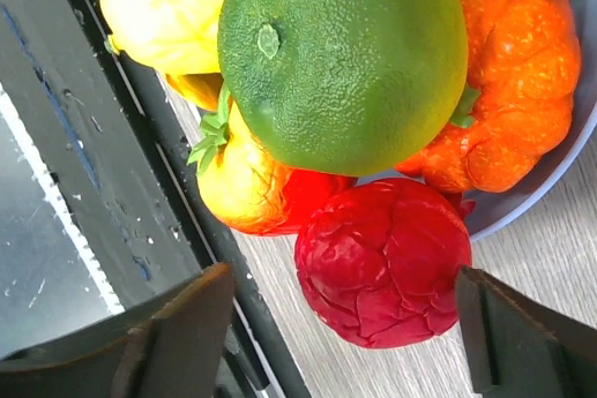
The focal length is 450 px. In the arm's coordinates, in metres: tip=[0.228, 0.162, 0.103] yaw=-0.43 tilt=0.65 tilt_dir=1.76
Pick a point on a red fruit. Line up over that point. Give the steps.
Red fruit: pixel (383, 262)
Spot straight below the gripper: (345, 281)
Offset right in the picture: about 0.013 m
Offset up in the picture: about 0.008 m
Picture right, in the arm's axes = (cos(yaw), sin(yaw)) = (cos(-0.43), sin(-0.43)) = (0.909, -0.417)
Picture up, in the arm's axes = (-sin(yaw), cos(yaw)) = (0.417, 0.909)
Move = offset right * picture right + offset up * picture up = 0.013 * (0.909, -0.417) + 0.008 * (0.417, 0.909) = (0.015, 0.002) m
Goal = tip + move = (0.228, 0.162) + (0.015, 0.002) = (0.243, 0.164) m
Length of the move = sqrt(0.015^2 + 0.002^2) = 0.015 m
Lined up already (within 0.02 m)? 0.015 < 0.02, so yes
